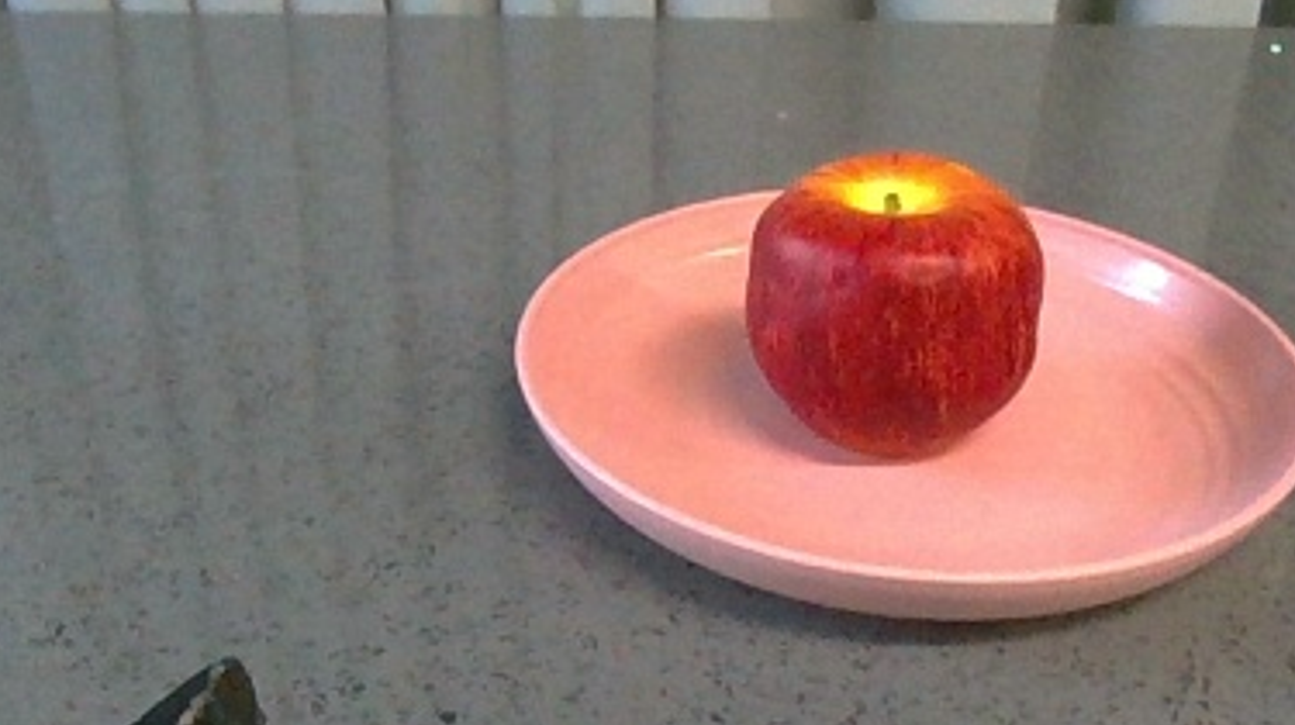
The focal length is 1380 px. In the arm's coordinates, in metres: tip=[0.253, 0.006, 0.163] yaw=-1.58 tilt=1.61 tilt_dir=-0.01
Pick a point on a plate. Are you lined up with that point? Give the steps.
Plate: at (1165, 450)
Spot straight below the gripper: below the picture
Offset right in the picture ~ 0.112 m
Offset up in the picture ~ 0.217 m
Picture right, in the arm's axes = (cos(yaw), sin(yaw)) = (cos(-1.58), sin(-1.58)) = (-0.009, -1.000)
Picture up, in the arm's axes = (-sin(yaw), cos(yaw)) = (1.000, -0.009)
Move = offset right * picture right + offset up * picture up = 0.112 * (-0.009, -1.000) + 0.217 * (1.000, -0.009) = (0.216, -0.114) m
New position = tip + move = (0.253, 0.006) + (0.216, -0.114) = (0.469, -0.108) m
Length of the move = sqrt(0.216**2 + (-0.114)**2) = 0.244 m
Lined up (within 0.02 m)? 0.244 >= 0.02, so no
